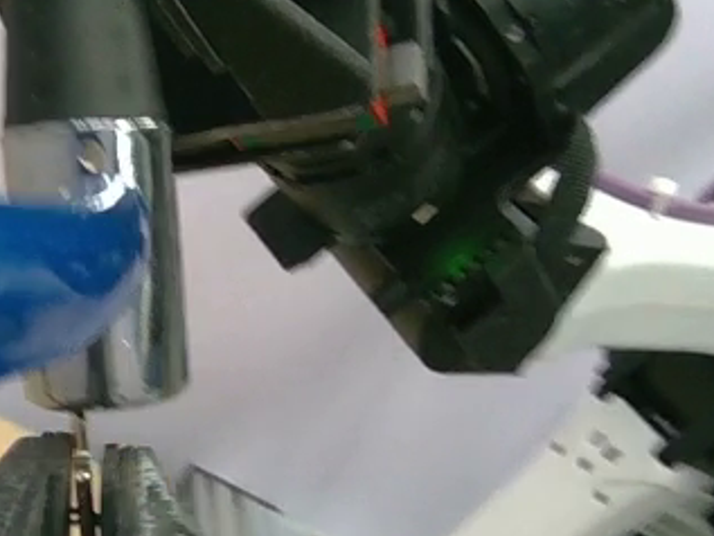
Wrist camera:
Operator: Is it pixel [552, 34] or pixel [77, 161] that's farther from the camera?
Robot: pixel [552, 34]
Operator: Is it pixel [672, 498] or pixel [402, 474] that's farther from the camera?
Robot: pixel [402, 474]
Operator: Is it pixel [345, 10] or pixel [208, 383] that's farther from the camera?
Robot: pixel [208, 383]
